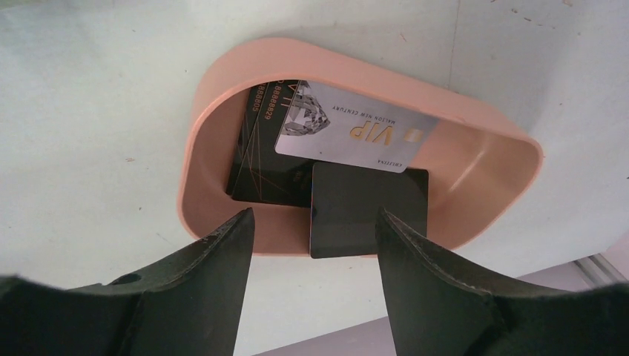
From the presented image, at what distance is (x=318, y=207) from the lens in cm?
17.9

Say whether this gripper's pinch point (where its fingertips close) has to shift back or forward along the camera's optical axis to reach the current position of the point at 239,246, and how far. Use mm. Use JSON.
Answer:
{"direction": "back", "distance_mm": 33}

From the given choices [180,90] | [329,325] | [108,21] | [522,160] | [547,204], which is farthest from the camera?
[329,325]

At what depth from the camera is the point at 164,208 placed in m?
0.19

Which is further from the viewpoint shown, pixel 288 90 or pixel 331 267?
pixel 331 267

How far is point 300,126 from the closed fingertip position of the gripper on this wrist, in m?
0.04

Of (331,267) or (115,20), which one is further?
(331,267)

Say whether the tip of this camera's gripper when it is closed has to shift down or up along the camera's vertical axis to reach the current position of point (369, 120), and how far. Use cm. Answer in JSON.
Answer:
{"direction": "up", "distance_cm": 4.7}

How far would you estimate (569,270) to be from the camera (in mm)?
468

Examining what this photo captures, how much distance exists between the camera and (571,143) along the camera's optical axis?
24.4 cm

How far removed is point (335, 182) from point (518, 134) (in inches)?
3.73

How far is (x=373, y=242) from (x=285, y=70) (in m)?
0.12

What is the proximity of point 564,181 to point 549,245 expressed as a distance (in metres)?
0.13

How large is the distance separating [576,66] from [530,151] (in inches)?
2.68

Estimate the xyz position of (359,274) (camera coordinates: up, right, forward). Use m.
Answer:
(-0.091, 0.040, 0.302)

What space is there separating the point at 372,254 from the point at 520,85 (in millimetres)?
135

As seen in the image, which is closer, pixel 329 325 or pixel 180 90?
pixel 180 90

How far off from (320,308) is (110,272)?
0.656ft

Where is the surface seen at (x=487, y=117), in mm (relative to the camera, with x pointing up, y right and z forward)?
(30, 83, 155)

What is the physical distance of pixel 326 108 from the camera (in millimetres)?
156

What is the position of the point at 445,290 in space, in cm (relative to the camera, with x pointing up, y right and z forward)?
(-2.4, 2.7, 6.8)

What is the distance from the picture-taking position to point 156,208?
18.6 centimetres

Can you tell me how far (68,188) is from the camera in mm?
163

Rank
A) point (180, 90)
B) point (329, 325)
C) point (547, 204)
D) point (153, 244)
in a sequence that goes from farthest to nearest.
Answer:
point (329, 325) > point (547, 204) > point (153, 244) > point (180, 90)

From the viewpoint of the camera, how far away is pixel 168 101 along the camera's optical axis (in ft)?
0.47

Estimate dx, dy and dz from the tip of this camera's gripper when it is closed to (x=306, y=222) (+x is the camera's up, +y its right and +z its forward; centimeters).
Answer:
(-1.0, -0.5, 4.5)

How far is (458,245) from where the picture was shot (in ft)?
0.71
